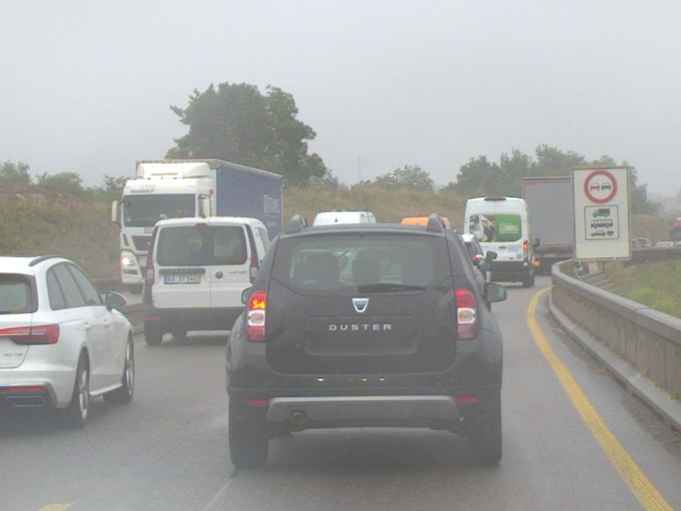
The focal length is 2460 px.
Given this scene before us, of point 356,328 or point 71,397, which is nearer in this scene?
point 356,328

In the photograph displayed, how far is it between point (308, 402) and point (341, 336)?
1.52 feet

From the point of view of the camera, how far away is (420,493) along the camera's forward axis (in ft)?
50.3

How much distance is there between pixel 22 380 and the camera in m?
18.9

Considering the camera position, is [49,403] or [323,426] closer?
[323,426]

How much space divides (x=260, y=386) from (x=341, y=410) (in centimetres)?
54

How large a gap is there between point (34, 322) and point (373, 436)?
14.5 feet

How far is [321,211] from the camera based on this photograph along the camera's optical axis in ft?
50.7

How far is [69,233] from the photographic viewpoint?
1906 cm

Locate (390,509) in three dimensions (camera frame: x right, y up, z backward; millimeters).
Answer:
(311, -1576, -15334)

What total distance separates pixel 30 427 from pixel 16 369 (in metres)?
0.47

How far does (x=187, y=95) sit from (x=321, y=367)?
1881 millimetres

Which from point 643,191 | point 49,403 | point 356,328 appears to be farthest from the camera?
point 643,191

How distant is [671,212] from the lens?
5256 centimetres

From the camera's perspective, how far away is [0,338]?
1896 cm

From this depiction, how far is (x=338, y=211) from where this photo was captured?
15.5m

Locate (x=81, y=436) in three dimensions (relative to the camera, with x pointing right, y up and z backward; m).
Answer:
(-1.99, -1.38, -18.96)

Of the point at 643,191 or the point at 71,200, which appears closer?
the point at 71,200

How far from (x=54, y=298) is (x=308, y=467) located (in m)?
4.39

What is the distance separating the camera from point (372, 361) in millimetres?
15377

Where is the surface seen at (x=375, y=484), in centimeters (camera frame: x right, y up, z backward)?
(22, -142, -1533)

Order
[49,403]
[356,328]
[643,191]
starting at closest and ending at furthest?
1. [356,328]
2. [49,403]
3. [643,191]

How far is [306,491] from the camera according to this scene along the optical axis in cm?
1528
